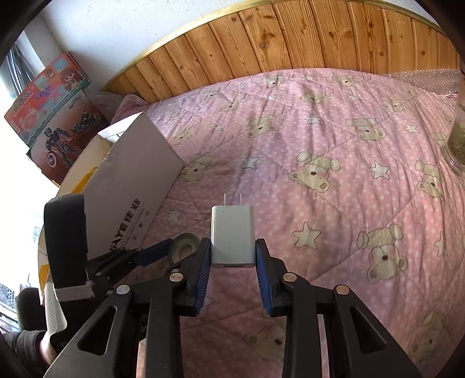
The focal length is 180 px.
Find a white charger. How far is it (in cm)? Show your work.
Location: (233, 226)
Edge pixels: (211, 231), (254, 231)
Apparent size = 254 − 211 = 43 px
Actual size ≈ 2.9 cm
Distance = focal length × actual size ÷ apparent size = 180 × 2.9 ÷ 43 = 12.1 cm
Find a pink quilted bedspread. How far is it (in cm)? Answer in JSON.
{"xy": [336, 160], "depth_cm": 19.3}
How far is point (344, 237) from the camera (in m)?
0.14
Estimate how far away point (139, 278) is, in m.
0.21
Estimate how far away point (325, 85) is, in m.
0.29
